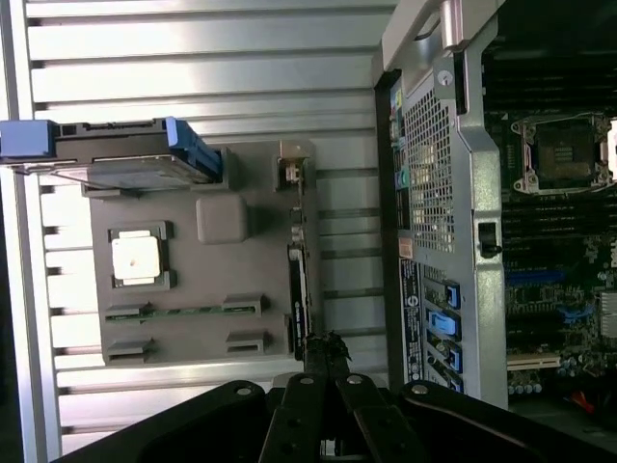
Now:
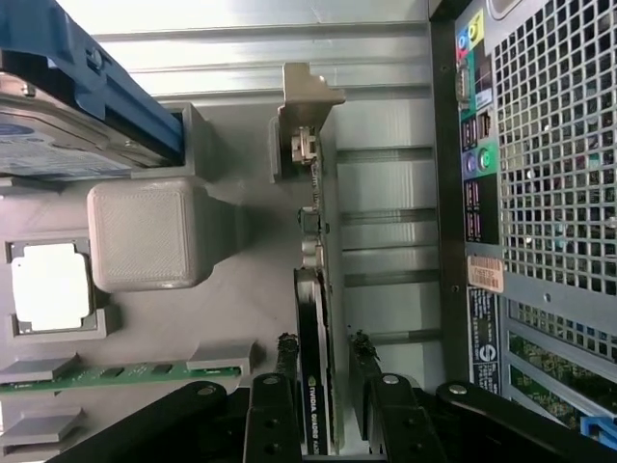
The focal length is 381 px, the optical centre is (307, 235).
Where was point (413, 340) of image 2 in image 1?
[367, 295]
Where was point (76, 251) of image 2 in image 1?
[151, 235]
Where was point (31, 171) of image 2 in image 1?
[132, 186]
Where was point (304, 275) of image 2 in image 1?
[293, 247]
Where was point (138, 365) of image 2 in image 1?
[188, 308]
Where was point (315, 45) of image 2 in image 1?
[302, 102]
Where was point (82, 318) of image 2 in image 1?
[155, 277]
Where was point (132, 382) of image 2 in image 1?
[188, 314]
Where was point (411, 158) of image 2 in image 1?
[365, 175]
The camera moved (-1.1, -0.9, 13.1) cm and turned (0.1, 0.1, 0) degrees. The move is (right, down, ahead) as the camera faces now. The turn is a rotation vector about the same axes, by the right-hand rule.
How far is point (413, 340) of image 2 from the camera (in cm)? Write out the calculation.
Same point in image 1: (367, 295)
Lens distortion: small
Corrected for the turn = (367, 295) rotated by (-0.1, -0.1, 0) degrees = (366, 296)
Shift in x = 366 - 413 = -47 px
Pixels from centre = 366 - 307 = 59 px
Depth = (focal length * move right - pixels from centre * move ahead) / shift = (381 * (-1.1) - 59 * 13.1) / (-47) = (-419.1 - 772.9) / (-47) = -1192 / (-47) = 25.4 cm
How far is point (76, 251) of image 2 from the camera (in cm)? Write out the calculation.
Same point in image 1: (151, 235)
Lens distortion: small
Corrected for the turn = (151, 235) rotated by (-0.1, -0.1, 0) degrees = (150, 236)
Shift in x = 150 - 76 = 74 px
Pixels from centre = 150 - 307 = -157 px
Depth = (focal length * move right - pixels from centre * move ahead) / shift = (381 * (-1.1) - (-157) * 13.1) / 74 = (-419.1 - (-2056.7)) / 74 = 1637.6 / 74 = 22.1 cm
